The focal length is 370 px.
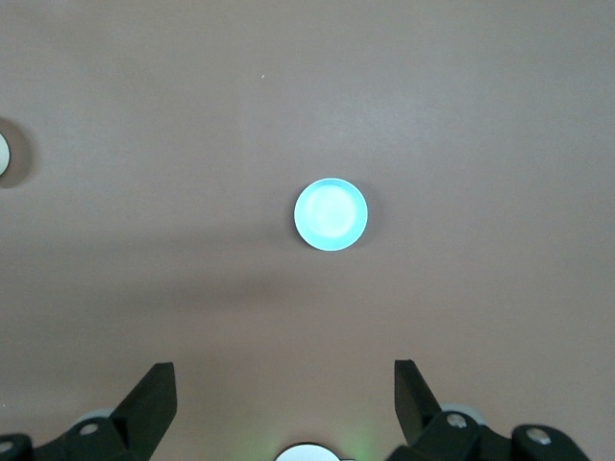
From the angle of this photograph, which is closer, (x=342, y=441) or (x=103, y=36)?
(x=103, y=36)

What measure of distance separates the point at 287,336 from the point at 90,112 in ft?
1.71

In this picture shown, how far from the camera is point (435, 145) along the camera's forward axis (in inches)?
24.54

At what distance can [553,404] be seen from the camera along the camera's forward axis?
0.71 metres

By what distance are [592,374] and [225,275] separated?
71.4 centimetres

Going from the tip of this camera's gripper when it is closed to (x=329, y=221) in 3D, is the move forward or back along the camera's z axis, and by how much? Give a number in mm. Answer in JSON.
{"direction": "forward", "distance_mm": 475}

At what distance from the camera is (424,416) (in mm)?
113

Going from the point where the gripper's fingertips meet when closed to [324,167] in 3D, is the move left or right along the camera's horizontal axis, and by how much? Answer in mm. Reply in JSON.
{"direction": "right", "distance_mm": 35}

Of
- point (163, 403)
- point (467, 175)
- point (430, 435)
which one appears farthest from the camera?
point (467, 175)

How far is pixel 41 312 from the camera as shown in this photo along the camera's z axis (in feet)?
2.27

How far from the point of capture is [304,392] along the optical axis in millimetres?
716

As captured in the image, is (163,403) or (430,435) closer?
(430,435)

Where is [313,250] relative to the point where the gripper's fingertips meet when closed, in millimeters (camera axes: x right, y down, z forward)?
(18, -27, 498)

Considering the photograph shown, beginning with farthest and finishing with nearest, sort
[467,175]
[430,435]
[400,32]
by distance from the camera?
[467,175] → [400,32] → [430,435]

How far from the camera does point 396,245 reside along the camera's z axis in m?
0.66

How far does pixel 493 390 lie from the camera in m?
0.71

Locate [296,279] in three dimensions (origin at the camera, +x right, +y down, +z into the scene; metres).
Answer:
(-0.024, 0.087, 0.672)

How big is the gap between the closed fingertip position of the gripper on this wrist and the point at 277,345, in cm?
55.7

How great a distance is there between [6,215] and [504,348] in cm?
94.1

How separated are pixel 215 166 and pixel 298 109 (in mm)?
169

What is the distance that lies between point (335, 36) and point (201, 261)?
1.457 ft

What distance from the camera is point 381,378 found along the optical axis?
0.71 m

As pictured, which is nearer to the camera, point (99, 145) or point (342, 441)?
point (99, 145)

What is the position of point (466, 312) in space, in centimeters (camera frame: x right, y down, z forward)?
(28.7, 14.8, 67.9)

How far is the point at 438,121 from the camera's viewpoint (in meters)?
0.62

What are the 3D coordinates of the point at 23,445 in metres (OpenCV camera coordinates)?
(-0.076, 0.056, 0.098)

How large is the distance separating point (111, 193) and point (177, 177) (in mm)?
121
